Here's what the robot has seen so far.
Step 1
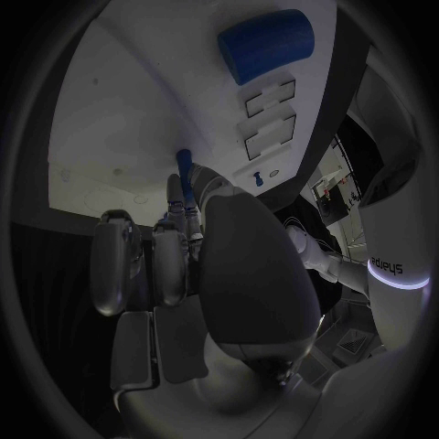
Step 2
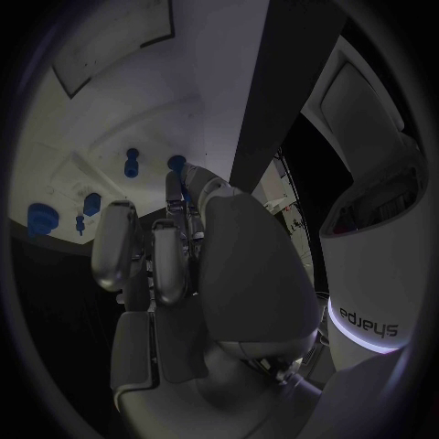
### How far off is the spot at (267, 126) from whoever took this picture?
It's 13.5cm away.

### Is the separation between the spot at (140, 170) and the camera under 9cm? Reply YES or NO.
NO

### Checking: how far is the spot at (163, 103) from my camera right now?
Roughly 7.3cm.

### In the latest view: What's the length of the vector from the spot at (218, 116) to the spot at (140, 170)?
9.5cm or so.

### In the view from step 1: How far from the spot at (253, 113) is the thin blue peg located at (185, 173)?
The distance is about 8.6cm.

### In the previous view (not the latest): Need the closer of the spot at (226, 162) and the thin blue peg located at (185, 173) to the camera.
the thin blue peg located at (185, 173)

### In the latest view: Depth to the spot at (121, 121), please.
The depth is 6.9cm.

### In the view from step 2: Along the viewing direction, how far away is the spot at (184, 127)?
It's 9.8cm away.

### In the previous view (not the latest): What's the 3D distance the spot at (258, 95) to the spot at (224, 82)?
approx 3.5cm

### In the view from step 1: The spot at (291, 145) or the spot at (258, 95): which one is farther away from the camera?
It's the spot at (291, 145).

